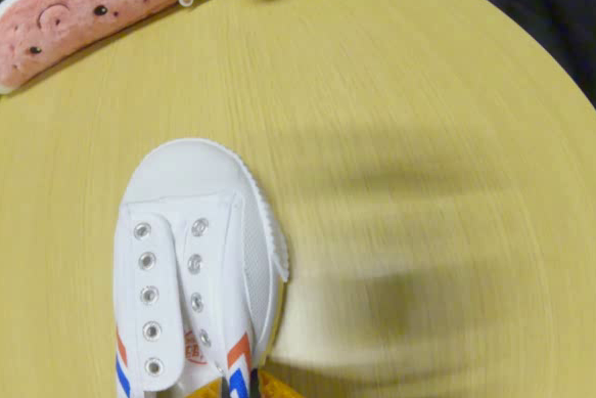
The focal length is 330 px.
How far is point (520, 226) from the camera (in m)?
0.152
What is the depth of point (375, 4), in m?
0.237
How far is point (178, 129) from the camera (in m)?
0.227
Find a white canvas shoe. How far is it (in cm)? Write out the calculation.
Pixel: (197, 234)
Edges: (114, 295), (281, 292)
Apparent size = sqrt((281 - 114)^2 + (295 - 292)^2) = 167 px
Actual size ≈ 8.0 cm
Distance = focal length * actual size / apparent size = 330 * 8.0 / 167 = 15.8 cm
